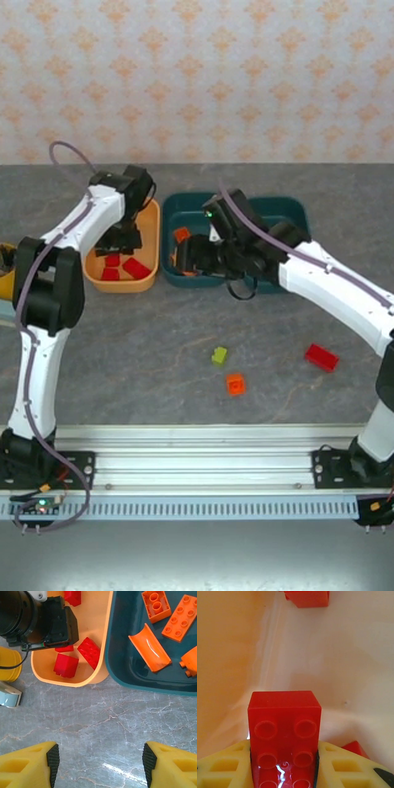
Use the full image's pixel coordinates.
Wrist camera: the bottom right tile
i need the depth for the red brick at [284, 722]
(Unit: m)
0.068 meters
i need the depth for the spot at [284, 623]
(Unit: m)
0.105 meters
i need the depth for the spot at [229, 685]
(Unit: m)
0.096 meters
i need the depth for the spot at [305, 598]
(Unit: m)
0.087 meters
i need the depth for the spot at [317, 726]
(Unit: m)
0.071 meters
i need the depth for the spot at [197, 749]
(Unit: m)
0.086 meters
